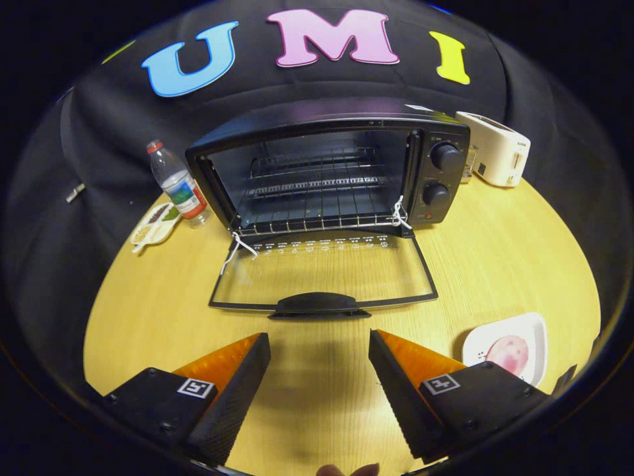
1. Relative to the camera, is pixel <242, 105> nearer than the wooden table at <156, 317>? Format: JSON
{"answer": false}
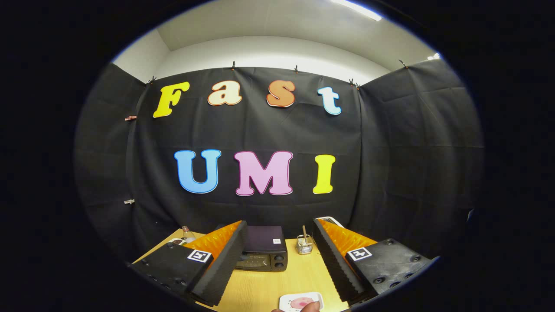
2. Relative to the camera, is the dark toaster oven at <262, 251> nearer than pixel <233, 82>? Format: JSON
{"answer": true}
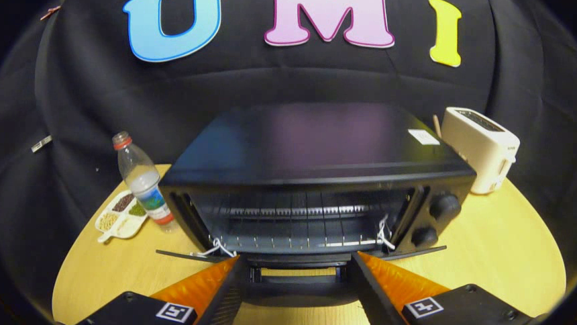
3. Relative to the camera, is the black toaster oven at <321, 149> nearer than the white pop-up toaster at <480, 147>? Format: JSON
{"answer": true}
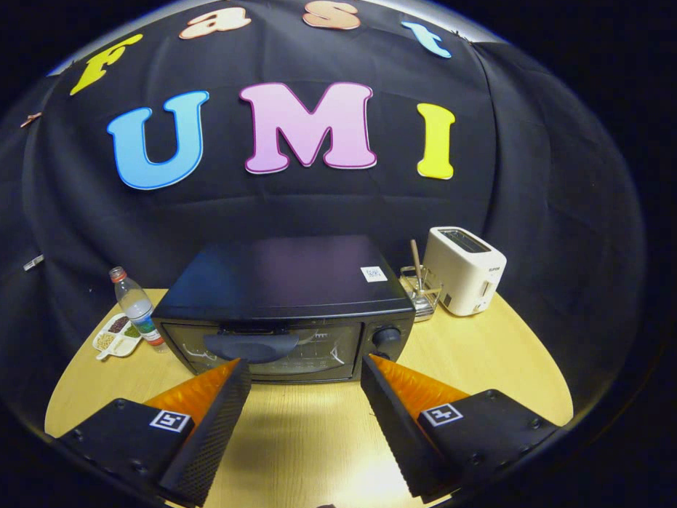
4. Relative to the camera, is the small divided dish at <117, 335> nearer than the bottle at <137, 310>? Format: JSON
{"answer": false}
